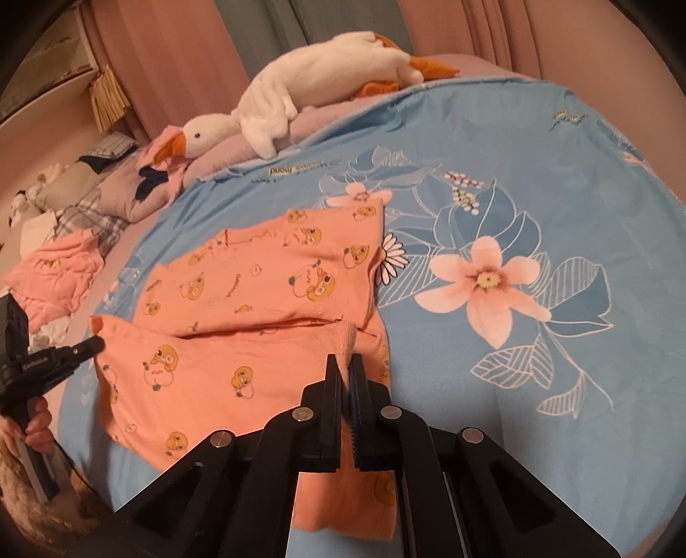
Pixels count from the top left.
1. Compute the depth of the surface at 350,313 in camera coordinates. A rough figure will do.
about 20 cm
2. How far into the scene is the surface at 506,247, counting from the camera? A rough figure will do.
about 20 cm
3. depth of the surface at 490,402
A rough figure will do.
about 13 cm
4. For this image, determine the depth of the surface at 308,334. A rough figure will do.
about 21 cm
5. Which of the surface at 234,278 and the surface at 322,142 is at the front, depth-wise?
the surface at 234,278
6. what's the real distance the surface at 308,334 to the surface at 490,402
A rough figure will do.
about 14 cm
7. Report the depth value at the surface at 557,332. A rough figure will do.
about 14 cm
